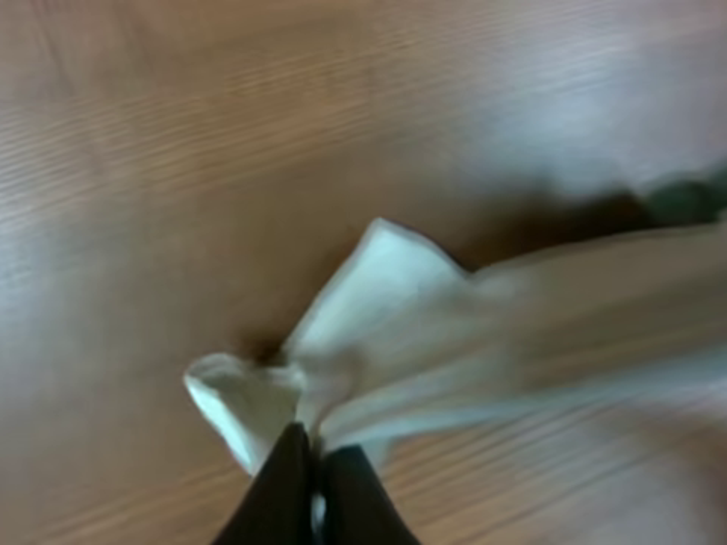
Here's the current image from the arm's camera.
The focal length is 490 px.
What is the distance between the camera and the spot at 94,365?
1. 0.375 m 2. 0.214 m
2
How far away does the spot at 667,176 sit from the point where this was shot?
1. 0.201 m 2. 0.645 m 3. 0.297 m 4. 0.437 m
3
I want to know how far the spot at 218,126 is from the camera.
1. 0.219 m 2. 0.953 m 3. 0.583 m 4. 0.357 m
1
